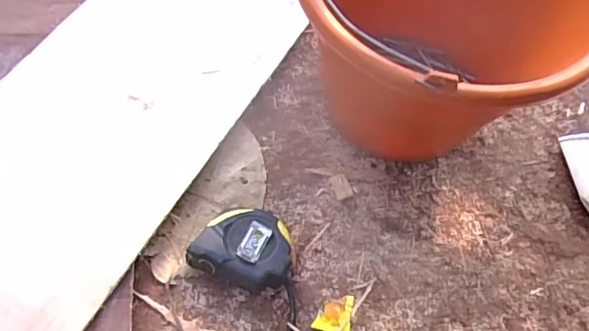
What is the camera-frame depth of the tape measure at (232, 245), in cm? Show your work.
Edges: (185, 253), (292, 253)
True size across the view ≈ 9.1 cm
Size in the image = 292 − 185 = 107 px
Focal length ≈ 530 px
Depth = focal length × true size / size in the image = 530 × 9.1 / 107 = 45.1 cm
